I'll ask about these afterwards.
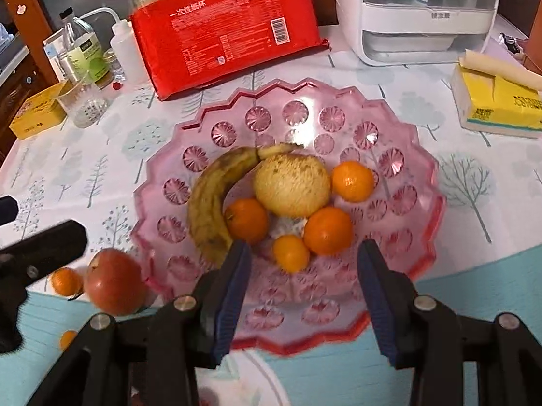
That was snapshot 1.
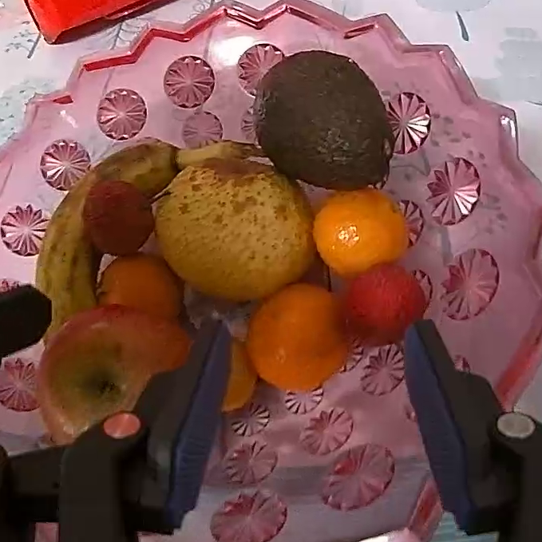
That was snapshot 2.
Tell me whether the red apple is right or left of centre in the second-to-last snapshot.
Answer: Left.
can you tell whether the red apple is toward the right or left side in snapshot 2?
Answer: Left.
